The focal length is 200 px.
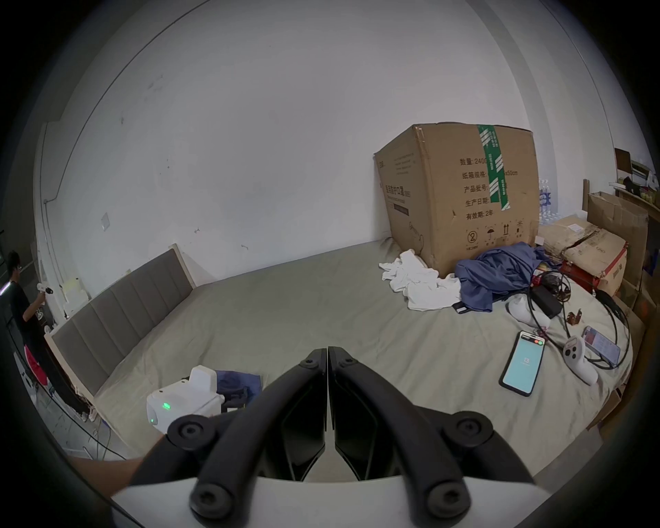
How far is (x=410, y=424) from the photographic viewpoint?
1.69 inches

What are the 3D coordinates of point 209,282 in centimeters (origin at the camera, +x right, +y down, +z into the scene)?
(-93.6, 13.5, 132.7)

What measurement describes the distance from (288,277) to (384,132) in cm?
96.5

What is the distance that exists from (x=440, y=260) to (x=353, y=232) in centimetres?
66.2

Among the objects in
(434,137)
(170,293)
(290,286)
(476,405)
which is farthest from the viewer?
(170,293)

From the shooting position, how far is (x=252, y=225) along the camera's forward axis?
115.1cm

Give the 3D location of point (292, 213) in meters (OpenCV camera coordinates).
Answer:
(-0.222, -0.301, 1.120)

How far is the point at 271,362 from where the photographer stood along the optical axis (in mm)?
466

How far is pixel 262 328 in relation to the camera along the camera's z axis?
0.62m

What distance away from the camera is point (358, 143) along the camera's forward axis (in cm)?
95.2

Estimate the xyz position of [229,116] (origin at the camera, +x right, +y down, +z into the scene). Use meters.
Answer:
(-0.624, -0.917, 0.872)

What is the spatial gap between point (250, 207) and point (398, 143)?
910 millimetres

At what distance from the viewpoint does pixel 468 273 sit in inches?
18.23

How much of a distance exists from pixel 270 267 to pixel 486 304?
113.2 centimetres

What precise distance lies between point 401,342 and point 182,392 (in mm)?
457

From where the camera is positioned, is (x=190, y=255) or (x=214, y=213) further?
(x=190, y=255)

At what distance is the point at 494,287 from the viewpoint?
16.67 inches

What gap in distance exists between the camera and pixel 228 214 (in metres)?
1.12

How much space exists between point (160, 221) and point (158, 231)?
93mm

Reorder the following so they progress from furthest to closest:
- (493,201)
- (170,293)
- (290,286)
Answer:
(170,293) > (290,286) > (493,201)

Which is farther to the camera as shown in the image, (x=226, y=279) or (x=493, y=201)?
(x=226, y=279)

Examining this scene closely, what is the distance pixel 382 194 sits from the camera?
1.06 m

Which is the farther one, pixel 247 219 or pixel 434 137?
pixel 247 219
